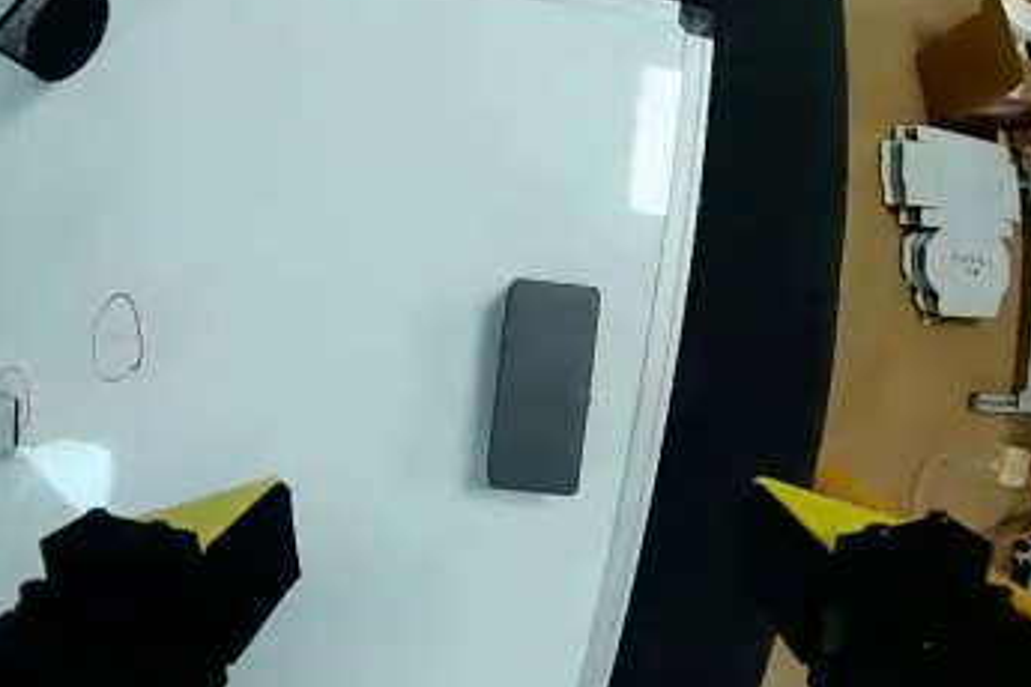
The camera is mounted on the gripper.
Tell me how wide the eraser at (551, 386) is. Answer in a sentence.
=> The physical width of the eraser at (551, 386) comes out to 50 mm.
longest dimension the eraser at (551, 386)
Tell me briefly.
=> End to end, the eraser at (551, 386) spans about 107 mm.
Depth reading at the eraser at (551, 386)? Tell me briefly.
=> The camera depth at the eraser at (551, 386) is 315 mm.
